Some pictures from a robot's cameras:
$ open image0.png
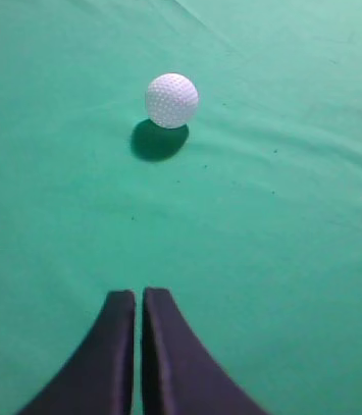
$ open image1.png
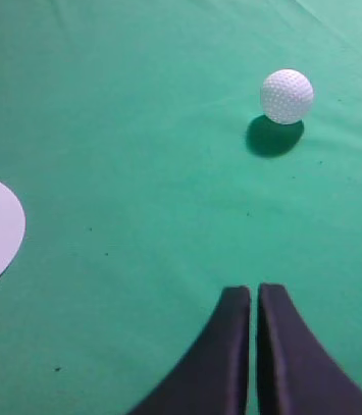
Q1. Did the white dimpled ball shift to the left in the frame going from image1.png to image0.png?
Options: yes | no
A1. yes

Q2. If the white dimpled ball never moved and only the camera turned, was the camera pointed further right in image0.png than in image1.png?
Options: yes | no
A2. yes

